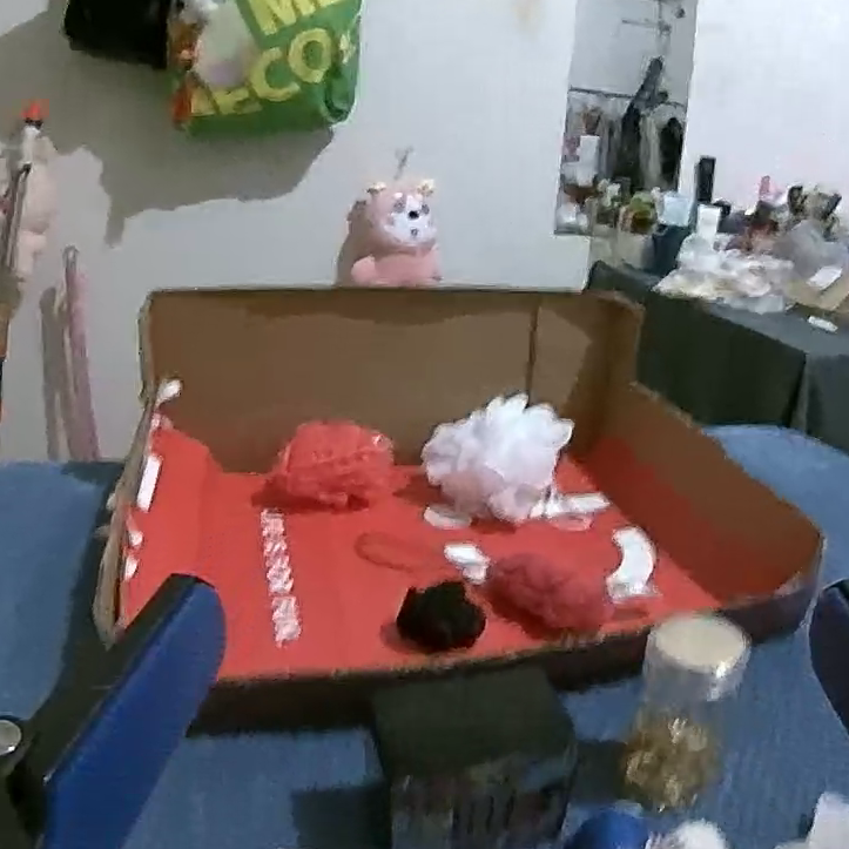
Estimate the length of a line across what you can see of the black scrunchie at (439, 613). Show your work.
Real size: about 4.5 cm
Edge pixels: (396, 630), (482, 607)
Size in the image = sqrt((482 - 396)^2 + (630 - 607)^2) = 89 px
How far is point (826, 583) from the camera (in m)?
0.44
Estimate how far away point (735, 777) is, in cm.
27.6
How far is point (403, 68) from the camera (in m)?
1.27
